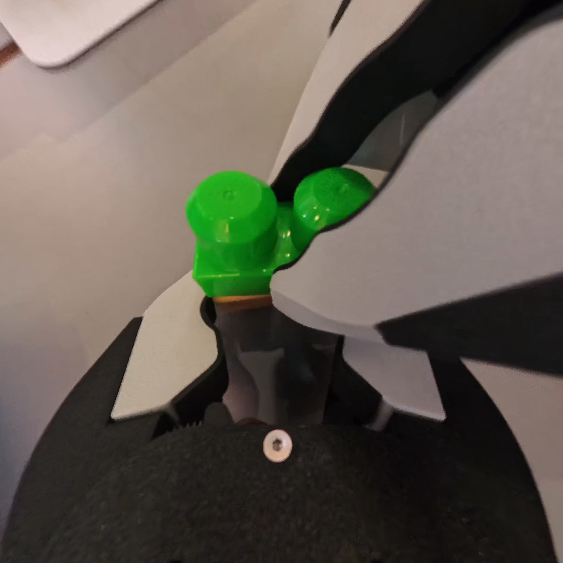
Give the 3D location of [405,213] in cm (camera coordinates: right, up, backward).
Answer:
(1.9, 1.0, -3.6)

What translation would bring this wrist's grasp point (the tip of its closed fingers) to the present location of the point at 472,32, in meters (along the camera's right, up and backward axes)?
(0.034, 0.034, 0.102)

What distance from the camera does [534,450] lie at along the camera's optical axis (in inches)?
4.69

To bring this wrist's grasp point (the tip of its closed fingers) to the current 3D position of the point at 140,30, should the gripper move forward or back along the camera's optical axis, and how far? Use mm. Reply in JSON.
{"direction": "forward", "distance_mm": 53}

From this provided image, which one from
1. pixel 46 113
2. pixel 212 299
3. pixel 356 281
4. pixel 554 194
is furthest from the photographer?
pixel 46 113

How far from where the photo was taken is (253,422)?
13.3 cm

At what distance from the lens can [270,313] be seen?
144mm

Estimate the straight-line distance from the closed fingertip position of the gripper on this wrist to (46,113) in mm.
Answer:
227

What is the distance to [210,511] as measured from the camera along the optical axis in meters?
0.041

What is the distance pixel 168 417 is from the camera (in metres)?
0.060

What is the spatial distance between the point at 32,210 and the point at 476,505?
0.269 m

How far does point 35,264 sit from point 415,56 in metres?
0.231

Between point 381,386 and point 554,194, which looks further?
point 381,386

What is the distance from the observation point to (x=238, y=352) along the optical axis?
0.141 metres

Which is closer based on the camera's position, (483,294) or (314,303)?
(483,294)

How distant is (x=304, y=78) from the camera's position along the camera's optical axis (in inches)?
6.86

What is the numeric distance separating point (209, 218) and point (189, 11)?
252mm

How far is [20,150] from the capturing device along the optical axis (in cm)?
18.3

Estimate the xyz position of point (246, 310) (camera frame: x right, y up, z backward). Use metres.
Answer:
(-0.022, -0.018, -0.145)

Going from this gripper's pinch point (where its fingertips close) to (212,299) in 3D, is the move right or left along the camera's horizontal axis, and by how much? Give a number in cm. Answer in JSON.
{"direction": "left", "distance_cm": 2.8}

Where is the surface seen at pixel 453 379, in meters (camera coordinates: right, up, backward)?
(0.048, -0.027, -0.066)

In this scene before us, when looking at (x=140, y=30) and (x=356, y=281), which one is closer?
(x=356, y=281)

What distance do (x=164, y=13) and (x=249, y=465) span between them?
0.315 meters

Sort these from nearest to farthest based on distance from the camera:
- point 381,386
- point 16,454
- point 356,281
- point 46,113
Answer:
point 356,281, point 381,386, point 16,454, point 46,113

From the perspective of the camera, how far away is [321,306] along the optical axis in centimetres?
5.3

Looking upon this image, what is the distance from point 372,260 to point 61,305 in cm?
19.9
